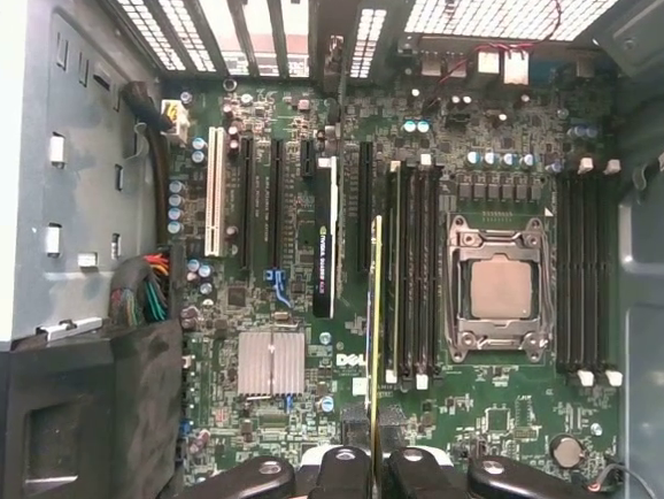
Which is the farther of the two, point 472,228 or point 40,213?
point 472,228

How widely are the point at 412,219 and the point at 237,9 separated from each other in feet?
0.56

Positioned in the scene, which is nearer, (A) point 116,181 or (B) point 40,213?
(B) point 40,213

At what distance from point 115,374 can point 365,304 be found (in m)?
0.17

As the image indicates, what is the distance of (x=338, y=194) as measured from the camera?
0.818ft

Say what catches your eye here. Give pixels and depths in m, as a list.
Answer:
- processor socket [502, 290]: 0.315 m
- motherboard [263, 417]: 0.312 m

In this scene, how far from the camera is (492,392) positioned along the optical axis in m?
0.32

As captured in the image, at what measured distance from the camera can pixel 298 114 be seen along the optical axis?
0.32 meters

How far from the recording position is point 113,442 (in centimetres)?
19.8

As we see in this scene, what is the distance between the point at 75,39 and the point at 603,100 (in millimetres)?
342

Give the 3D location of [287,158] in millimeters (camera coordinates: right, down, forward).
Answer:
(-31, -64, 320)

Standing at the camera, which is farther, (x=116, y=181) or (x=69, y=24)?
(x=116, y=181)

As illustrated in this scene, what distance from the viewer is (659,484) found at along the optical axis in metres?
0.29

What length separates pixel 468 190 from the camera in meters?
0.32

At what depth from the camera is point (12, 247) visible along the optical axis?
0.17 meters

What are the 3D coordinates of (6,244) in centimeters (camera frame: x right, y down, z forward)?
(-12.0, -0.2, 16.8)

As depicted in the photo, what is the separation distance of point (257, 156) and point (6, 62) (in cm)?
16.5

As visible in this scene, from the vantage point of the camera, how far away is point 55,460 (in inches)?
7.08
